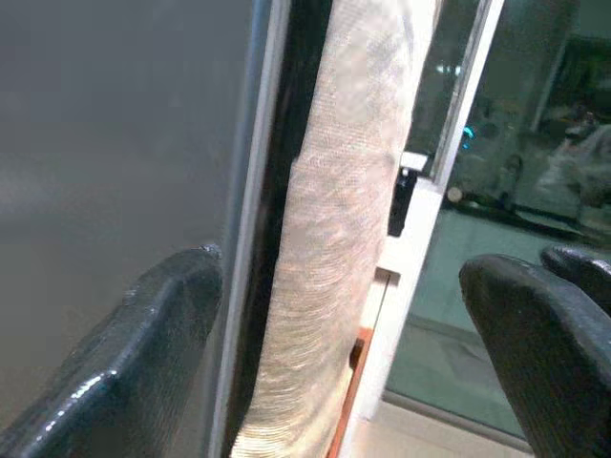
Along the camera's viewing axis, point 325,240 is 14.2 centimeters out.
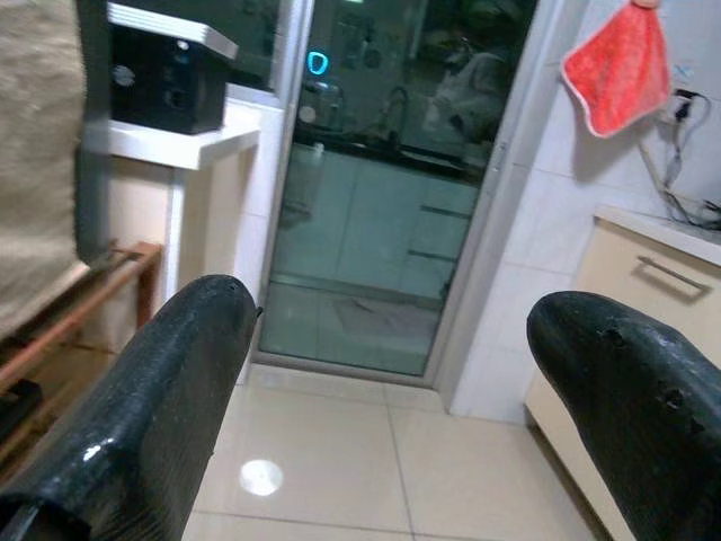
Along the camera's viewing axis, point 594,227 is 111.3 centimeters out.
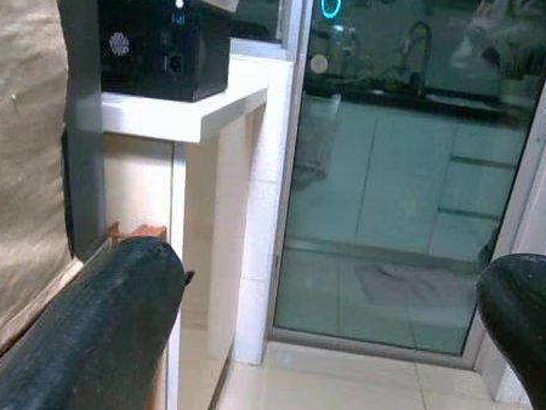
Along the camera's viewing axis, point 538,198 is 106.0 centimeters out.
